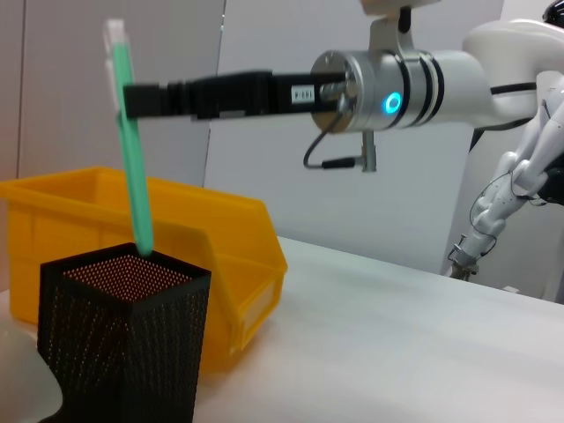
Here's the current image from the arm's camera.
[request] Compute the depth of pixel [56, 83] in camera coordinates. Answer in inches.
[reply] 20.6
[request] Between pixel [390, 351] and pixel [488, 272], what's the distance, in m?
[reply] 2.230
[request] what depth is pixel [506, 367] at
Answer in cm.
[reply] 51.9
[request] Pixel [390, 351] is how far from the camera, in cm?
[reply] 51.6
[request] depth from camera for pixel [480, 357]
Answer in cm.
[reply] 53.3
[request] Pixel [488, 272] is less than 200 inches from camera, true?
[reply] Yep.
